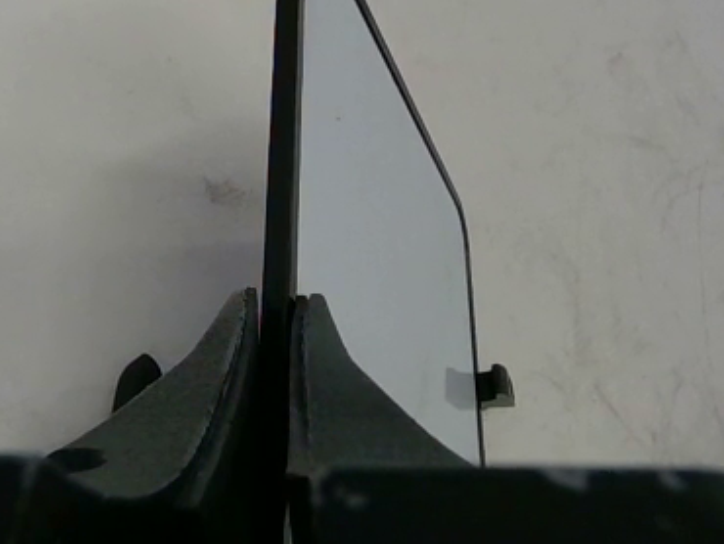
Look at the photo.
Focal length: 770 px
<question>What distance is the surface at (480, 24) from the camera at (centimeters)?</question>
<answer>46.5 centimeters</answer>
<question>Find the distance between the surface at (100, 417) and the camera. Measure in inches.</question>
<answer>10.4 inches</answer>
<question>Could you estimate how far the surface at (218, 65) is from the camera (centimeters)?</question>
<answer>34.4 centimeters</answer>
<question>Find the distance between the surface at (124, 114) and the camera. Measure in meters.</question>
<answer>0.308 meters</answer>
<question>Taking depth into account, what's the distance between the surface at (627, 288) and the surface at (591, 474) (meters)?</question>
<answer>0.448 meters</answer>
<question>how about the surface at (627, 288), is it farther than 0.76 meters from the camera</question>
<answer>no</answer>
